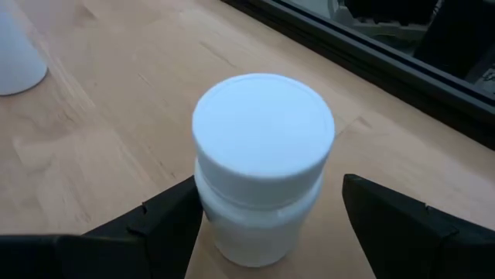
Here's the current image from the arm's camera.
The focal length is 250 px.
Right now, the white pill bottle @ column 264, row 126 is 5.3 centimetres from the gripper tips.
